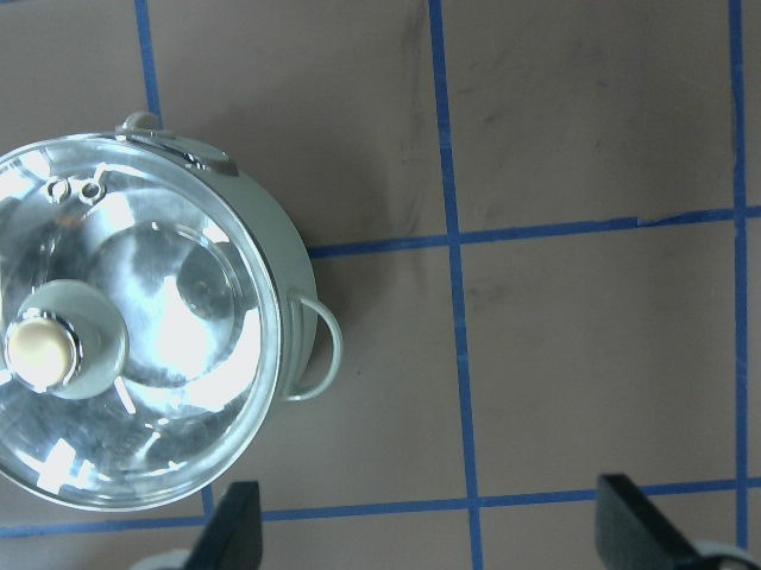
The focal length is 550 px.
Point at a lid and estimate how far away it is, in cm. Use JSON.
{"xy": [140, 315], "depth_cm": 39.2}
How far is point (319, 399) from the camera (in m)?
0.49
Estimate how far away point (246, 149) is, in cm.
46.7
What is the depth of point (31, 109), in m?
0.47
